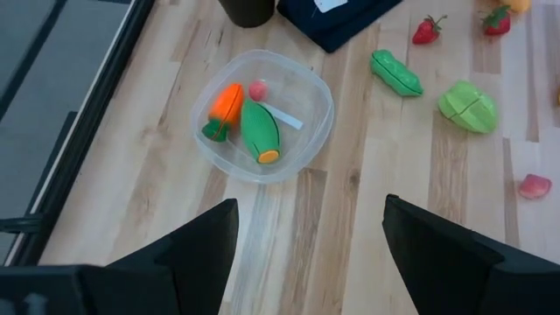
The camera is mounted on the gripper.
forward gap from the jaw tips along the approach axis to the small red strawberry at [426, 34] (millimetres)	361
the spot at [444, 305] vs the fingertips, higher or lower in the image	lower
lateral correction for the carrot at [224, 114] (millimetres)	left 89
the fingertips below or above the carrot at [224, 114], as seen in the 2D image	below
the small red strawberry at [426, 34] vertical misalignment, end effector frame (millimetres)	up 89
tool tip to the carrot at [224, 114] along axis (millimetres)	282
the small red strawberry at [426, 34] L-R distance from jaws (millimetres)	right 202
